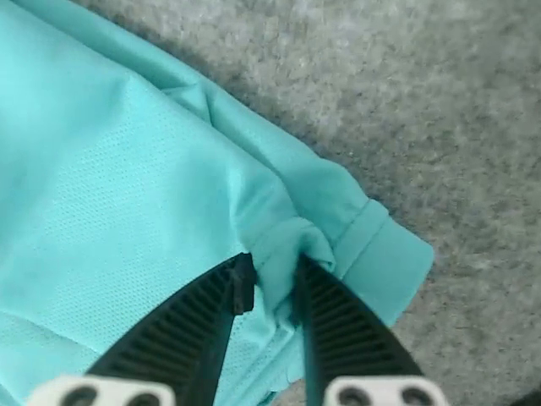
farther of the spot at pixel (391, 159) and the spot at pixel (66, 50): the spot at pixel (391, 159)
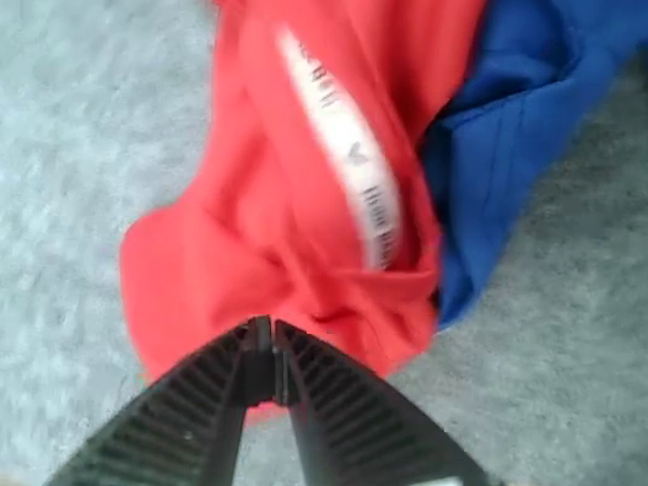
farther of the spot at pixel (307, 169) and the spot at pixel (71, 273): the spot at pixel (71, 273)
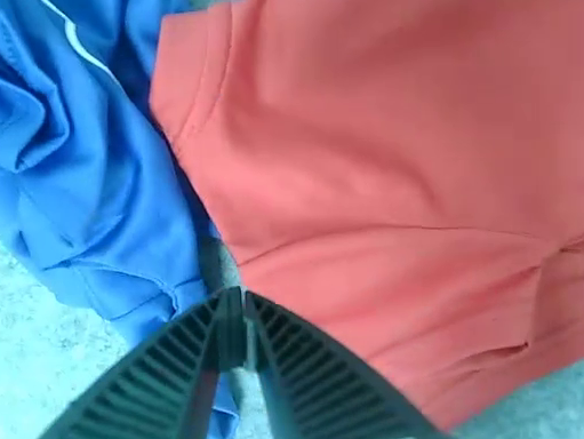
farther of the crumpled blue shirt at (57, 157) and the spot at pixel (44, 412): the spot at pixel (44, 412)
